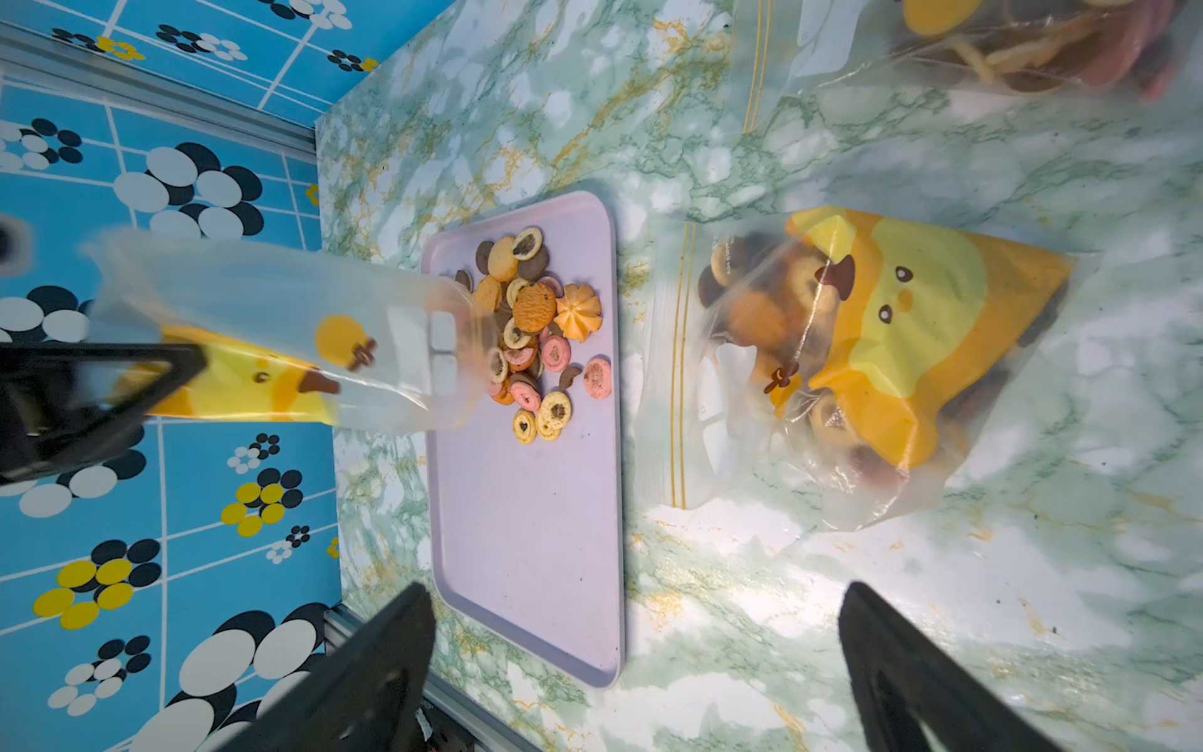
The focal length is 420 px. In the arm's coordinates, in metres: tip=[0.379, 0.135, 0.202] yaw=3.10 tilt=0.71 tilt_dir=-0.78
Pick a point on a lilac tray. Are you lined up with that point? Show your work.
Lilac tray: pixel (524, 502)
Going straight down, the gripper lands at: (793, 461)
Offset right in the picture ~ -0.241 m
Offset up in the picture ~ -0.069 m
Picture right, in the arm's axes = (cos(yaw), sin(yaw)) = (cos(3.10), sin(3.10)) = (-0.999, 0.042)
Picture up, in the arm's axes = (-sin(yaw), cos(yaw)) = (-0.042, -0.999)
Move = offset right * picture right + offset up * picture up = -0.241 * (-0.999, 0.042) + (-0.069) * (-0.042, -0.999) = (0.244, 0.059) m
New position = tip + move = (0.379, 0.135) + (0.244, 0.059) = (0.623, 0.194) m
Distance to move = sqrt(0.244**2 + 0.059**2) = 0.251 m
Lined up (within 0.02 m)? 0.251 >= 0.02, so no
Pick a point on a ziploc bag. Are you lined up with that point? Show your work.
Ziploc bag: pixel (332, 340)
Going straight down, the gripper lands at: (793, 461)
Offset right in the picture ~ -0.239 m
Offset up in the picture ~ 0.064 m
Picture right, in the arm's axes = (cos(yaw), sin(yaw)) = (cos(3.10), sin(3.10)) = (-0.999, 0.042)
Picture up, in the arm's axes = (-sin(yaw), cos(yaw)) = (-0.042, -0.999)
Move = offset right * picture right + offset up * picture up = -0.239 * (-0.999, 0.042) + 0.064 * (-0.042, -0.999) = (0.236, -0.074) m
New position = tip + move = (0.379, 0.135) + (0.236, -0.074) = (0.615, 0.061) m
Distance to move = sqrt(0.236**2 + (-0.074)**2) = 0.247 m
Lined up (within 0.02 m)? 0.247 >= 0.02, so no
